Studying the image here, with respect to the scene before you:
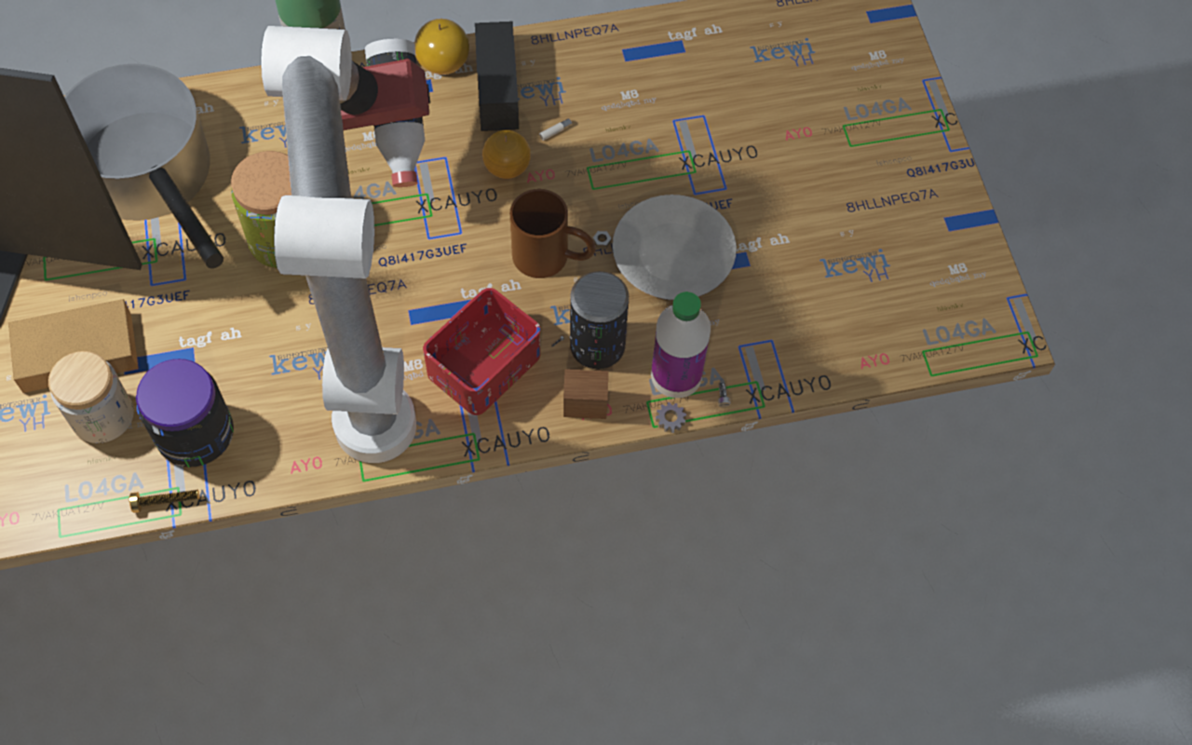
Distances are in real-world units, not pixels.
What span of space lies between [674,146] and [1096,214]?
1082 mm

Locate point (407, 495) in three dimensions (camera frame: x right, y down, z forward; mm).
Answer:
(-300, 196, 2420)

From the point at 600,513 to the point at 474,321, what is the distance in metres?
0.69

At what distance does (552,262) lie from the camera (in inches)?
71.97

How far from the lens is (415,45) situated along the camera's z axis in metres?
1.96

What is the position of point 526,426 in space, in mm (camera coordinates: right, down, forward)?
(-80, 62, 1762)

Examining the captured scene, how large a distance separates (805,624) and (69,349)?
1169mm

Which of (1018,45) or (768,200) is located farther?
(1018,45)

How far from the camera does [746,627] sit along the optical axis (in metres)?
2.33

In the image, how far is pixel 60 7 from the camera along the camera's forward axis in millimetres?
2860

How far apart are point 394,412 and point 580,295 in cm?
24.6

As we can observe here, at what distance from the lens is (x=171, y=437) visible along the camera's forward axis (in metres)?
1.65

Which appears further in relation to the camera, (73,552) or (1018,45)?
(1018,45)

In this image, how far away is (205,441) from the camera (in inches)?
66.30

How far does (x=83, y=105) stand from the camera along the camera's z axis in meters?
1.88

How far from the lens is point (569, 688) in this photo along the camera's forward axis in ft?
7.49

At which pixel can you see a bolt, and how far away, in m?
(724, 396), 1.773 m

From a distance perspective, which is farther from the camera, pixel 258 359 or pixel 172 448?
pixel 258 359
